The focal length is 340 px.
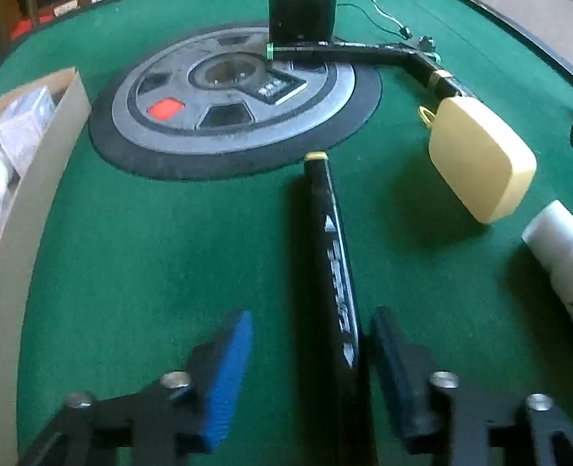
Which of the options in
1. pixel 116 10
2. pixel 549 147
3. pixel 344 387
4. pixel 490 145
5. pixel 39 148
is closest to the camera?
pixel 344 387

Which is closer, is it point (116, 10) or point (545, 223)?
point (545, 223)

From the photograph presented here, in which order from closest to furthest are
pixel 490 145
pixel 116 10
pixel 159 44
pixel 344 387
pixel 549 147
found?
1. pixel 344 387
2. pixel 490 145
3. pixel 549 147
4. pixel 159 44
5. pixel 116 10

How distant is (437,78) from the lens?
20.9cm

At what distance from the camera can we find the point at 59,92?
19.3cm

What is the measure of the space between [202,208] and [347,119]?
10.4 cm

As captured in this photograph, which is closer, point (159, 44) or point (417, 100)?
point (417, 100)

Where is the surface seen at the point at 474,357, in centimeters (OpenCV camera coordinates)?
(7.7, 5.2, 11.5)

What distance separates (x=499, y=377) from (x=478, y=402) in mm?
65

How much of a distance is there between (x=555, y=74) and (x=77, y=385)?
510mm

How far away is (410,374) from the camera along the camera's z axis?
0.077 metres

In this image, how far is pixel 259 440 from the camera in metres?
0.103

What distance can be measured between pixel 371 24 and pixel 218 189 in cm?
26.4

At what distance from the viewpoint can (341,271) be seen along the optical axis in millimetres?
126

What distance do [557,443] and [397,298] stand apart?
0.295ft

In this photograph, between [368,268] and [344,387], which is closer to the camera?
[344,387]

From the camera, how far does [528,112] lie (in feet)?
0.702

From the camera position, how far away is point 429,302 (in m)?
0.131

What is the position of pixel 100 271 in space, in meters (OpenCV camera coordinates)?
(-0.090, 0.018, 0.142)

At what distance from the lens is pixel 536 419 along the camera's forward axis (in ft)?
0.176

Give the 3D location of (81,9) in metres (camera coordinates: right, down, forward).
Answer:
(-0.386, -0.407, 0.424)

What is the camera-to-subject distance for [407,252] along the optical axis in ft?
0.473

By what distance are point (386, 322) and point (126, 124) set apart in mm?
203
